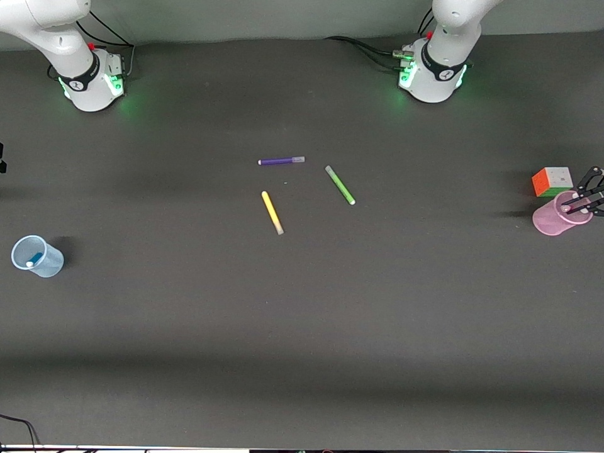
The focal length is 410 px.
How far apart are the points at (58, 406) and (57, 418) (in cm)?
2.7
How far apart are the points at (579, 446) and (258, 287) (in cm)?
78.7
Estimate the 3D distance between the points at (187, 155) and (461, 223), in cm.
78.0
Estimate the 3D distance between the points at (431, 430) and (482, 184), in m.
0.65
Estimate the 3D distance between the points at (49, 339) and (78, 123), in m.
0.64
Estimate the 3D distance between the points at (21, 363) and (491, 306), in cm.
116.2
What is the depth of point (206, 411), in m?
0.96
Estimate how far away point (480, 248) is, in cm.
106.2
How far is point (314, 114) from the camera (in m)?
1.23
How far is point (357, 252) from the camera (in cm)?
107.4
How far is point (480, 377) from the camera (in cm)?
95.5
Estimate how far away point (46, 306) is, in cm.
105.4
